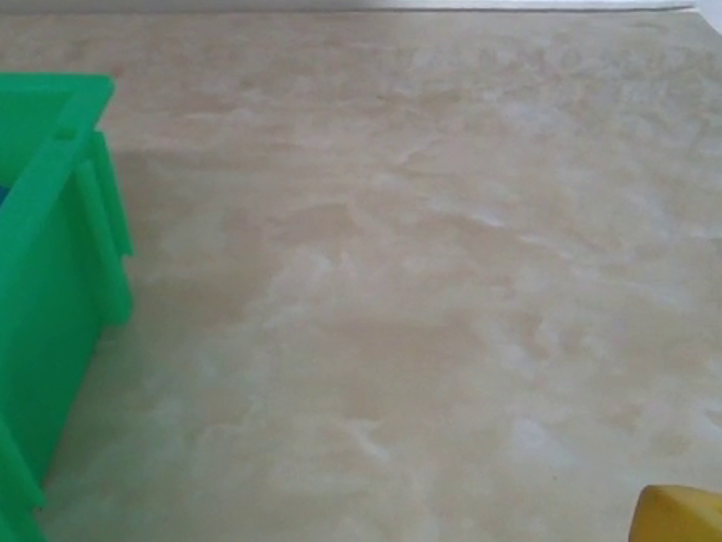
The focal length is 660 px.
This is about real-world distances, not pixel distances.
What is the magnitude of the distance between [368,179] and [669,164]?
0.143m

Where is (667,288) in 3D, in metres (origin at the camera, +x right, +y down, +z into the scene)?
(0.116, 0.007, 0.258)

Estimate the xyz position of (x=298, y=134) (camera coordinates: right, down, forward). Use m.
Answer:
(-0.031, -0.068, 0.325)

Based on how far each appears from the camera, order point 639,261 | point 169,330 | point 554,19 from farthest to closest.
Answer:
point 554,19 > point 639,261 > point 169,330

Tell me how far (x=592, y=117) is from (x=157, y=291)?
0.238 meters

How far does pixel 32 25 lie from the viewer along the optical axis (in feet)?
1.332

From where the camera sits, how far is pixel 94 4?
0.432m

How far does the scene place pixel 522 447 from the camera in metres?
0.204

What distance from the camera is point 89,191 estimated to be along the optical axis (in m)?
0.178

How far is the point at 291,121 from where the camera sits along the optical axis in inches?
13.15

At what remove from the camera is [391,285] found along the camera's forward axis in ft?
0.826

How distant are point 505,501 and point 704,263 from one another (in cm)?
14.1

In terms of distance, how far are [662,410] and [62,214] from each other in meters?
0.193

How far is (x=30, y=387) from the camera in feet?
0.545

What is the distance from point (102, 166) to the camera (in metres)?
0.189

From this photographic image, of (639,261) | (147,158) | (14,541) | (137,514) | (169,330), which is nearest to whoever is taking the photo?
(14,541)

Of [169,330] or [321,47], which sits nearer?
[169,330]

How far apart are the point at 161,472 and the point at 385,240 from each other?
0.128m

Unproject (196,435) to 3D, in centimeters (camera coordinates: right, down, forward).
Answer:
(-5.1, 5.1, 20.0)

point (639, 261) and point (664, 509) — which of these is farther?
point (639, 261)

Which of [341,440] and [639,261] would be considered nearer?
[341,440]

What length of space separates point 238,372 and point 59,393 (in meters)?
0.057

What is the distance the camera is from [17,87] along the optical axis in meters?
0.194
